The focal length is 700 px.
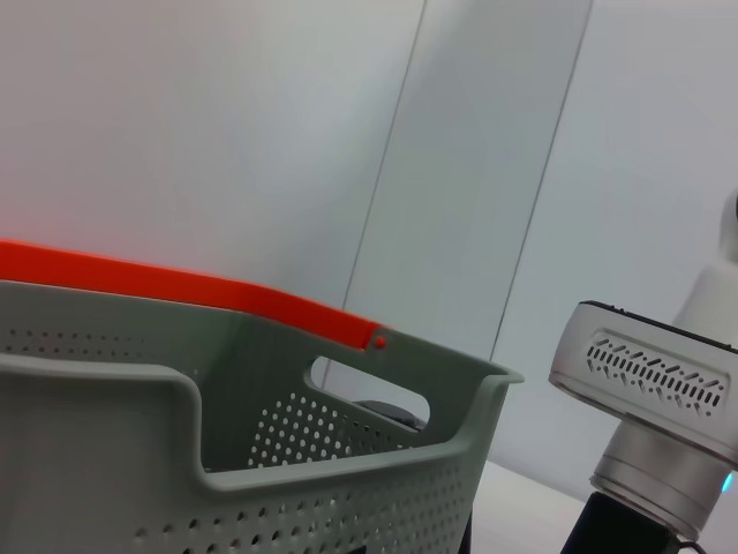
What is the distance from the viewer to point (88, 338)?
46.2cm

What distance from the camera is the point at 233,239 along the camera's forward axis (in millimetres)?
567

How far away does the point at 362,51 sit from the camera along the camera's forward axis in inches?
24.59

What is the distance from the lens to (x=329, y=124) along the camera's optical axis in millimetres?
617

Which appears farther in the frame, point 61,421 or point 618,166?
point 618,166

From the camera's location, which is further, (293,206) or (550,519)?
(550,519)

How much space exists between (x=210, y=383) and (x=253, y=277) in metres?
0.102

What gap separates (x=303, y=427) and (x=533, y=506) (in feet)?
1.422

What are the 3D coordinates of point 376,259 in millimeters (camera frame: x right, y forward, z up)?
(16, 725, 24)

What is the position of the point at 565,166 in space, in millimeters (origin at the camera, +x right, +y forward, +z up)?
(277, 956, 156)

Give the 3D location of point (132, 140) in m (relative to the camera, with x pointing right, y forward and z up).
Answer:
(-0.154, 0.475, 0.095)

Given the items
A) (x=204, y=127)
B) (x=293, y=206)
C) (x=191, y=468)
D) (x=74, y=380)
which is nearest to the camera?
(x=74, y=380)

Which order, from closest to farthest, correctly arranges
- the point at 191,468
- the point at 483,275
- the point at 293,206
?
the point at 191,468
the point at 293,206
the point at 483,275

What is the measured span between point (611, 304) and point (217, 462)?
588 millimetres

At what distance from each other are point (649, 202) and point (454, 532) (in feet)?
2.080

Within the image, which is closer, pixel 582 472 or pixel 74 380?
pixel 74 380

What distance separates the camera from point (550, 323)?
3.155ft

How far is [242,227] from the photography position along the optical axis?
0.572m

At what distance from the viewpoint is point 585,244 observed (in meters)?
0.939

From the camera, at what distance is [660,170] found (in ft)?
2.924

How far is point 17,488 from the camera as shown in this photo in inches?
7.22

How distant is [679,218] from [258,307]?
0.582m

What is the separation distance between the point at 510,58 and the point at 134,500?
734 mm
